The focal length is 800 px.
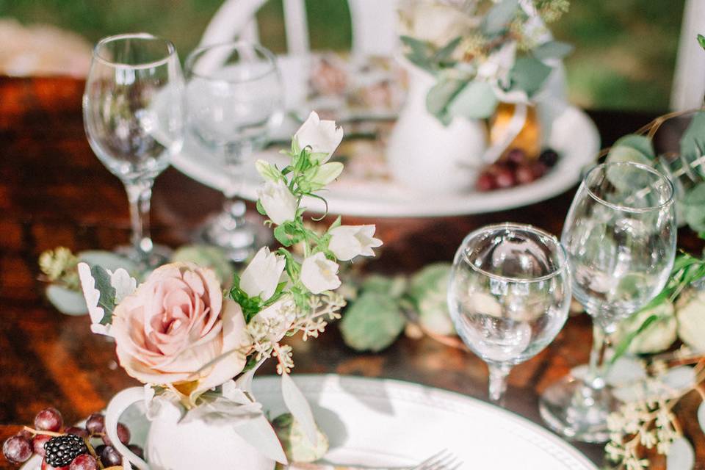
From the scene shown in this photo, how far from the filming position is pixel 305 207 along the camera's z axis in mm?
656

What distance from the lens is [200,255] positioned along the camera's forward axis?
40.3 inches

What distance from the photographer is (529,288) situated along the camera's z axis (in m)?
0.75

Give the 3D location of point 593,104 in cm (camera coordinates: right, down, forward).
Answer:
(101, -55, 335)

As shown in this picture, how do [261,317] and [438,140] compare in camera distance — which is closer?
[261,317]

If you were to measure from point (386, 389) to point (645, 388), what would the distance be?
30 centimetres

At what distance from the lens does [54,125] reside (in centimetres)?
133

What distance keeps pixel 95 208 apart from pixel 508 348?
0.68 m

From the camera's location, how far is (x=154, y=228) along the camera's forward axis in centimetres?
115

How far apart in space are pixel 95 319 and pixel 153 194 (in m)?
0.60

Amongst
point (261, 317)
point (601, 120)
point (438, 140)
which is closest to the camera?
point (261, 317)

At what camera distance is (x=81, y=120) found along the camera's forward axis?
1340mm

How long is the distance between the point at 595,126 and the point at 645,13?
2358 millimetres

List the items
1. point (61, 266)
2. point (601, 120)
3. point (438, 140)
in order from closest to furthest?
1. point (61, 266)
2. point (438, 140)
3. point (601, 120)

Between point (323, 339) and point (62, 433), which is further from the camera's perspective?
point (323, 339)

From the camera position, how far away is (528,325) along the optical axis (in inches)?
30.6

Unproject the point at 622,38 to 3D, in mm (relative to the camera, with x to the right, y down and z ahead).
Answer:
(1152, -838, 3410)

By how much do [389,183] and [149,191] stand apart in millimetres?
385

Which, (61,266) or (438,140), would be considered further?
(438,140)

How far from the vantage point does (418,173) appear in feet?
4.01

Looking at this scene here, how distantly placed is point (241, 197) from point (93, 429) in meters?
0.50

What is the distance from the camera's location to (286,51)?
3309mm

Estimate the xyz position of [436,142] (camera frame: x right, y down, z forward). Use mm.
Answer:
(125, -138, 1188)
